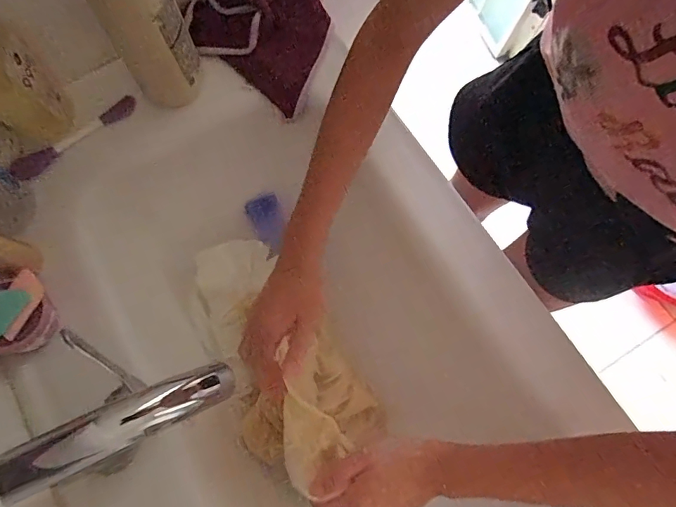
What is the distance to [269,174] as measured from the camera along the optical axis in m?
0.561

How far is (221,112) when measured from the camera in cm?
50.6

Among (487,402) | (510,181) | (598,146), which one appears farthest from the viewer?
(510,181)

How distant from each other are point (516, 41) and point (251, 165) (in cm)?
121.9

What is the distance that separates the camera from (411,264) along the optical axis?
61.2 centimetres

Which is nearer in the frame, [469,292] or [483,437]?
[483,437]

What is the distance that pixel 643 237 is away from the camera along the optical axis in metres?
0.503

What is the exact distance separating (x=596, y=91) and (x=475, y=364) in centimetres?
36.3

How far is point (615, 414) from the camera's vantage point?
1.556 feet

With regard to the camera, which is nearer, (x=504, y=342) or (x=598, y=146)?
(x=598, y=146)

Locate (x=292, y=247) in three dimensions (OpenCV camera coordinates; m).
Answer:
(-0.046, -0.007, 0.425)

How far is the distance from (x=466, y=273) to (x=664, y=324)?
3.331 feet

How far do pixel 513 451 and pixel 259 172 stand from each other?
413 mm

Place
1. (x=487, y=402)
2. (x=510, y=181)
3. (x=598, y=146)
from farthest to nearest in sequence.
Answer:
(x=510, y=181) → (x=487, y=402) → (x=598, y=146)

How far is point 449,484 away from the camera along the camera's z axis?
1.244 ft

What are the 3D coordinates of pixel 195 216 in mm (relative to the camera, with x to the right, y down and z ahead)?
(-191, -49, 552)

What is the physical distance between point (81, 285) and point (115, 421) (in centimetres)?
38.5

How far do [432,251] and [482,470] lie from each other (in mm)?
299

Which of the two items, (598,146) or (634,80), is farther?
(598,146)

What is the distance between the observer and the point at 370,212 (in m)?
0.605

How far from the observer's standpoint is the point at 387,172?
592 millimetres

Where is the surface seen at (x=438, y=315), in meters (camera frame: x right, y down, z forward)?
(0.136, 0.084, 0.596)

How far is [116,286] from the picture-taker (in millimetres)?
531
